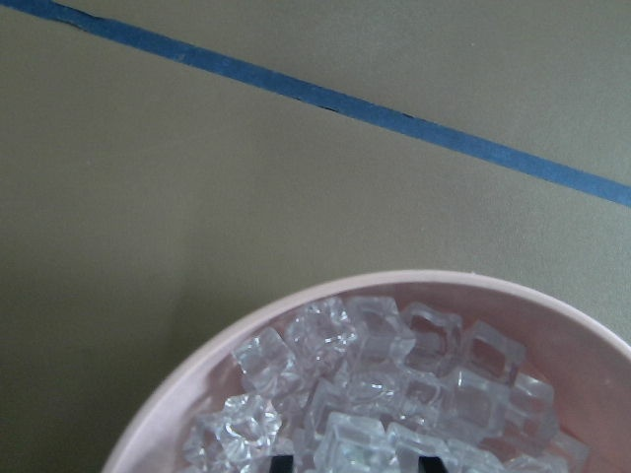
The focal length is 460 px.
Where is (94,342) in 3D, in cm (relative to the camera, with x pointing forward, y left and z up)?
(22.4, 10.9, -5.3)

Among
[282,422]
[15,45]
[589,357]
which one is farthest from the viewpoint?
[15,45]

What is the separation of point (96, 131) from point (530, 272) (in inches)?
9.00

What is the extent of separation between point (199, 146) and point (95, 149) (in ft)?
0.166

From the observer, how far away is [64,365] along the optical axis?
223 millimetres

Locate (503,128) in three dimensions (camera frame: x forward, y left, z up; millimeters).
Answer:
(233, -95, 54)

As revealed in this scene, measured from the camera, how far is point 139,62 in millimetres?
223

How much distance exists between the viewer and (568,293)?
0.770 feet

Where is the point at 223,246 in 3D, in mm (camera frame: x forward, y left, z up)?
(226, 46, -6)

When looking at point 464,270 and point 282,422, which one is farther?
point 464,270

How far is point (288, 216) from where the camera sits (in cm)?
22.8

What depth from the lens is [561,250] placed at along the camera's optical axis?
0.234 m

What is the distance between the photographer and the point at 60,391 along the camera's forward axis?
0.223 m

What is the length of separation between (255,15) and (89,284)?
15.6 centimetres

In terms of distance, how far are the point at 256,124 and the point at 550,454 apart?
0.194m

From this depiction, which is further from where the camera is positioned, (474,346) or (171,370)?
(171,370)

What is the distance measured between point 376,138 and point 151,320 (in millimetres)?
144

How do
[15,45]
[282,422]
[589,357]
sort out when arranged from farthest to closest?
[15,45] → [282,422] → [589,357]

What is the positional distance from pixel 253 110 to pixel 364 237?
8.4 centimetres

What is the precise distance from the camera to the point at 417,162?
0.755 ft

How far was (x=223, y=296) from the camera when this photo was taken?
0.743ft

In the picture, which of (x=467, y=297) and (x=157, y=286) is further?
(x=157, y=286)

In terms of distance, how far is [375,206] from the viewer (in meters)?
0.230
